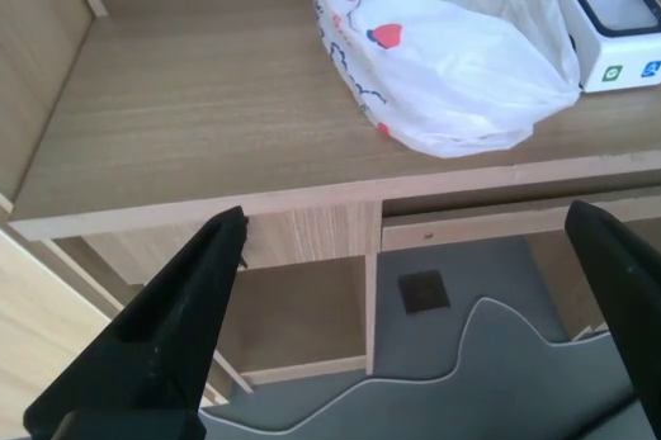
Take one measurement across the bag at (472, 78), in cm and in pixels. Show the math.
Actual span ≈ 22.1 cm
Opposite edges: (344, 78), (579, 78)
Span in pixels = 579 − 344 = 235 px
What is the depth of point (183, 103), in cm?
42.3
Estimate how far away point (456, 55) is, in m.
0.313
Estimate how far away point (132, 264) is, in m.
0.440
